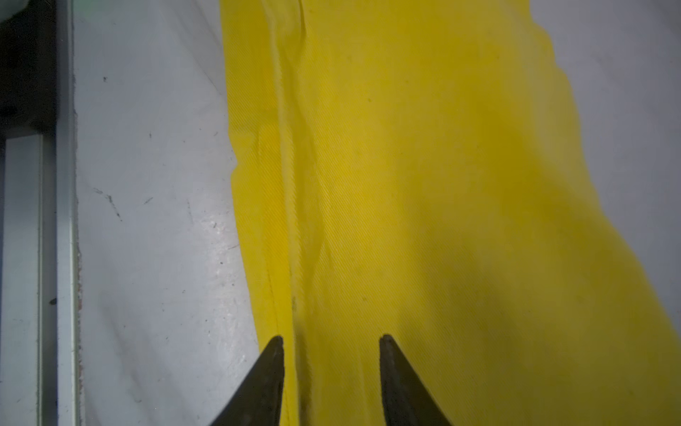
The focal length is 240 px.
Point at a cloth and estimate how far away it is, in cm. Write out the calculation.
Position in the image: (424, 225)
Opposite edges: (236, 213), (602, 211)
Span in the image = sqrt((602 - 236)^2 + (213 - 211)^2) = 366 px
Actual span ≈ 22.1 cm
Distance = focal length * actual span / span in the image = 240 * 22.1 / 366 = 14.5 cm
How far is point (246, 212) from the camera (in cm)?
14.0
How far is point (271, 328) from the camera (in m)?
0.130
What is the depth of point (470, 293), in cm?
13.2
